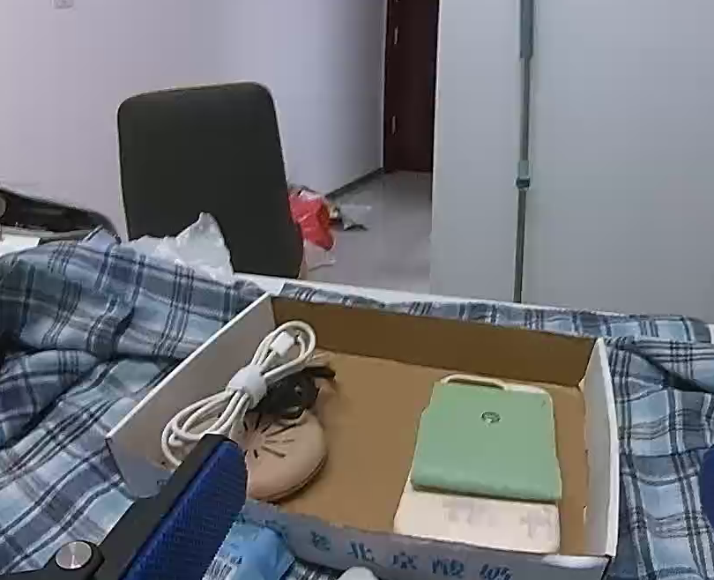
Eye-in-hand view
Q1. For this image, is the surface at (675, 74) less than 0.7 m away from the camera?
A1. No

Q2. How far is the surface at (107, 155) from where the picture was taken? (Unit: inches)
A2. About 74.3 in

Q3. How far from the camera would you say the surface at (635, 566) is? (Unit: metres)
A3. About 0.203 m

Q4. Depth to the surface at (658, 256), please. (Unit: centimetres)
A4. About 124.1 cm

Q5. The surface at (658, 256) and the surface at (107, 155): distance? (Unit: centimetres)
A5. About 190.9 cm

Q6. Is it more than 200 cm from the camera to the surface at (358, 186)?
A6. Yes

